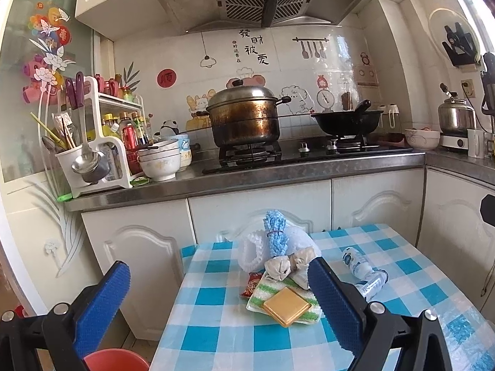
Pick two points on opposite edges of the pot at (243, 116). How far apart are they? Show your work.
True size ≈ 26.5 cm
Edges: (207, 106), (279, 129)
Apparent size = √((279 − 207)² + (129 − 106)²) = 76 px
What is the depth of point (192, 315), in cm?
36.2
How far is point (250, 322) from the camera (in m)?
0.33
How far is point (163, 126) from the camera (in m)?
1.08
